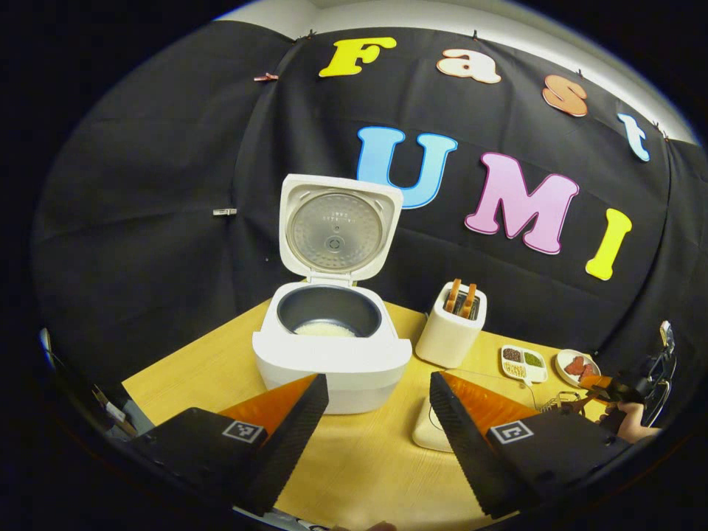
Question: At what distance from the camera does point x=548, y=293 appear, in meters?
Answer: Close to 0.598 meters.

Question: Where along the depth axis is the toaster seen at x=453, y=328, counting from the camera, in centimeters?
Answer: The camera is 45.3 centimeters from the toaster seen at x=453, y=328.

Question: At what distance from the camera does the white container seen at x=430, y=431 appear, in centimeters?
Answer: 29.4 centimeters from the camera.

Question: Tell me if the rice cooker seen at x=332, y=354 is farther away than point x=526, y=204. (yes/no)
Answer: no

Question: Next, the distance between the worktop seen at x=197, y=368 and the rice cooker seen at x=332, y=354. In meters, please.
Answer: 0.371 meters

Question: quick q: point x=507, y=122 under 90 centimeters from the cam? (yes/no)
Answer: yes

